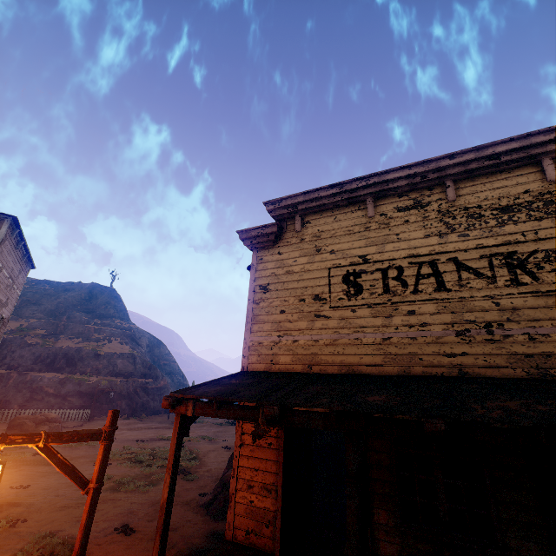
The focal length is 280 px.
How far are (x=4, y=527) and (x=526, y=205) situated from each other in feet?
49.0

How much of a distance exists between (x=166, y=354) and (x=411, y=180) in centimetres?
5801

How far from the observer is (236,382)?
5.38m

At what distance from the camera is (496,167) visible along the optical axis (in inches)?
231

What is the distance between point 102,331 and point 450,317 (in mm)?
47857

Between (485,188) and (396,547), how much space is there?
692cm

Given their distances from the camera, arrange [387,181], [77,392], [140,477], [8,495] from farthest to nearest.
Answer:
1. [77,392]
2. [140,477]
3. [8,495]
4. [387,181]

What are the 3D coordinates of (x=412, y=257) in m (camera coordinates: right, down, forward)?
(2.93, -0.45, 6.07)

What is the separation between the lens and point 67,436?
4.52 meters

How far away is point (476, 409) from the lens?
314cm

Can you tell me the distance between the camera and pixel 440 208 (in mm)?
6176

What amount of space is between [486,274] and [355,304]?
2531 mm

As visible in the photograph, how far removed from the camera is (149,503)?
957 cm

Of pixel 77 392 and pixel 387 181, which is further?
pixel 77 392

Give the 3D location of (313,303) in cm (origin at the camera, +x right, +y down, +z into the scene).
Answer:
(85, 62, 670)

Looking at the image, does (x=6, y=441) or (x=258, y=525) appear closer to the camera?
(x=6, y=441)

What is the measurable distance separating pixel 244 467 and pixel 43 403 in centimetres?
2886

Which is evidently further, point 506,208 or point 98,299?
point 98,299

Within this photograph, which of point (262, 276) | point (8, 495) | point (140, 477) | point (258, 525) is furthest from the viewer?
point (140, 477)

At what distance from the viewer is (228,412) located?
4.41 meters

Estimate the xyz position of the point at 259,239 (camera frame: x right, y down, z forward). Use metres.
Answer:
(-0.53, -1.10, 7.89)

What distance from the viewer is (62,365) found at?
31.5 meters

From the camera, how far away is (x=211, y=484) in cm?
1168
